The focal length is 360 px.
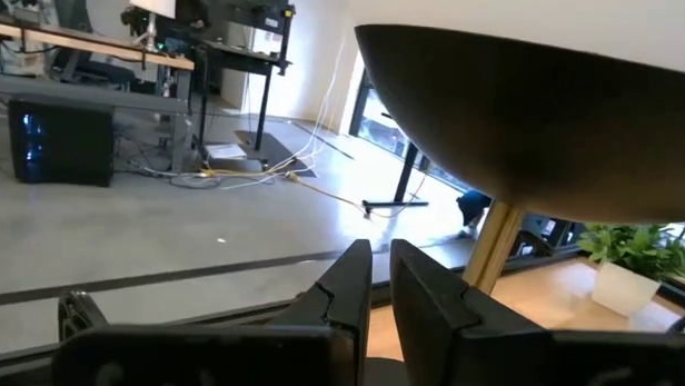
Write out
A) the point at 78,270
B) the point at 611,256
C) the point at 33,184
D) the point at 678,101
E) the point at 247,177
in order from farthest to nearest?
1. the point at 247,177
2. the point at 33,184
3. the point at 78,270
4. the point at 611,256
5. the point at 678,101

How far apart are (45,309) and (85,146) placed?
126.6 centimetres

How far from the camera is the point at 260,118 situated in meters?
3.60

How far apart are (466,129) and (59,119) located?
2.75 meters

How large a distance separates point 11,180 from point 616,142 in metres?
2.96

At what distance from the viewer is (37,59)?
2520mm

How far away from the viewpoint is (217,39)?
10.052ft

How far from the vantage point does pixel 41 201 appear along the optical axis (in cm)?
205.6

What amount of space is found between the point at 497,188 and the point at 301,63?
16.806 feet

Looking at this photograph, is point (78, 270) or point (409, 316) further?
point (78, 270)

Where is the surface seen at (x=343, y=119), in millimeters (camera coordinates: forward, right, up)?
(5306, 10, 1077)

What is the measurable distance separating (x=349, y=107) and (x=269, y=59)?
2342mm

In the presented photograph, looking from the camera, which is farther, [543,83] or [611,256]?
[611,256]

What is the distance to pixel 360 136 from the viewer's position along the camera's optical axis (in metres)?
5.15

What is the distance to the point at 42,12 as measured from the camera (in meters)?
2.78

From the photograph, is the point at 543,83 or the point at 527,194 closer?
the point at 543,83

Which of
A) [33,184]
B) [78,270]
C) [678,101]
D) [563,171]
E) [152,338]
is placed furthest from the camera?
[33,184]

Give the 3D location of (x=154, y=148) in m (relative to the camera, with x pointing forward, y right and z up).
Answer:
(3.143, -1.639, 0.386)

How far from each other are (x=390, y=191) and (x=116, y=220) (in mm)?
2397

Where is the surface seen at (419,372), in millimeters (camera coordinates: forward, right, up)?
(78, 17, -39)

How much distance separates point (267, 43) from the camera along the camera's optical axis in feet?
11.09

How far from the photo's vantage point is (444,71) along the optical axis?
0.09 m

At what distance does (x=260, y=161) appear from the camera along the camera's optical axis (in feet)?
10.89
